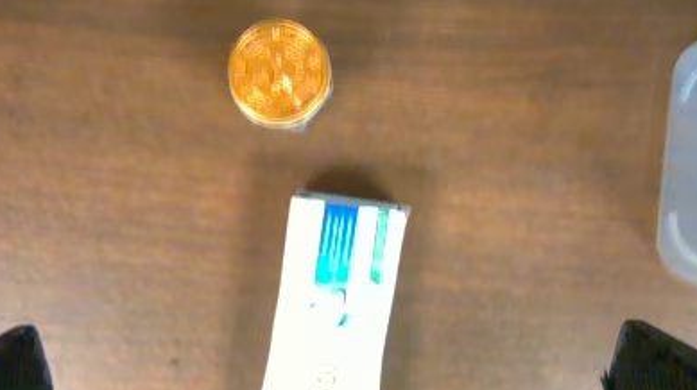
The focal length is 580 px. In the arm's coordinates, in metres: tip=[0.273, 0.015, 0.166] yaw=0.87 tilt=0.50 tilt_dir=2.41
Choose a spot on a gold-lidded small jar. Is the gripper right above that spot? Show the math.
Gold-lidded small jar: pixel (280, 58)
Going straight down, the gripper lands at: (327, 248)
Error right in the picture ~ -0.019 m
Error up in the picture ~ 0.074 m
Picture right, in the arm's axes = (cos(yaw), sin(yaw)) = (cos(0.87), sin(0.87)) = (0.645, 0.764)
Picture up, in the arm's axes = (-sin(yaw), cos(yaw)) = (-0.764, 0.645)
Move = error right * picture right + error up * picture up = -0.019 * (0.645, 0.764) + 0.074 * (-0.764, 0.645) = (-0.069, 0.033) m
Goal = tip + move = (0.273, 0.015) + (-0.069, 0.033) = (0.204, 0.048) m
Distance to move = sqrt((-0.069)**2 + 0.033**2) = 0.076 m
Lined up (within 0.02 m)? 0.076 >= 0.02, so no
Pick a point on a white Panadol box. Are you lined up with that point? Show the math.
White Panadol box: pixel (343, 229)
Going straight down, the gripper lands at: (327, 248)
Error right in the picture ~ 0.007 m
Error up in the picture ~ 0.007 m
Picture right, in the arm's axes = (cos(yaw), sin(yaw)) = (cos(0.87), sin(0.87)) = (0.645, 0.764)
Picture up, in the arm's axes = (-sin(yaw), cos(yaw)) = (-0.764, 0.645)
Move = error right * picture right + error up * picture up = 0.007 * (0.645, 0.764) + 0.007 * (-0.764, 0.645) = (-0.001, 0.010) m
Goal = tip + move = (0.273, 0.015) + (-0.001, 0.010) = (0.272, 0.025) m
Distance to move = sqrt((-0.001)**2 + 0.010**2) = 0.010 m
Lined up (within 0.02 m)? 0.010 < 0.02, so yes
